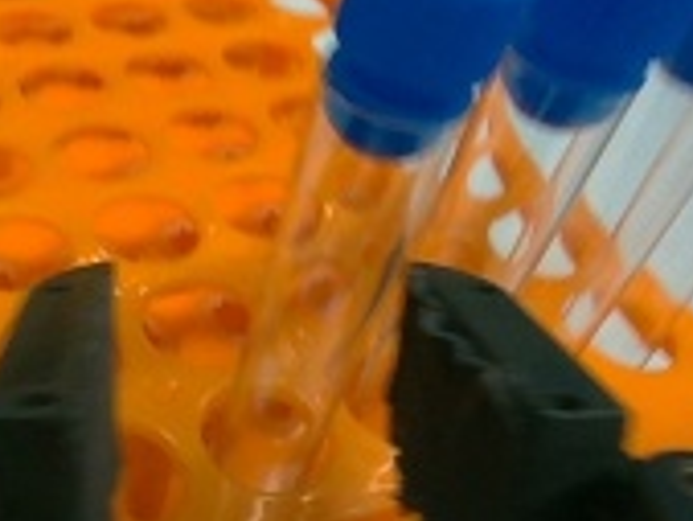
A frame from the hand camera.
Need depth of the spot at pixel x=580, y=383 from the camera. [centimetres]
Around 8.1 centimetres.
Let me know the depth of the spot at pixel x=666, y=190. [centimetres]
It's 12.1 centimetres away.
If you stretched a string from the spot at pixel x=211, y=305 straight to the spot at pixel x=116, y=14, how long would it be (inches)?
About 3.7 inches.
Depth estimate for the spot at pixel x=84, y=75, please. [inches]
Approximately 7.1 inches.
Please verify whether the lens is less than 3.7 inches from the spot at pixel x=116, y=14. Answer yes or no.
No.
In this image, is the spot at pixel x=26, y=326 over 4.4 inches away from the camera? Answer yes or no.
No.
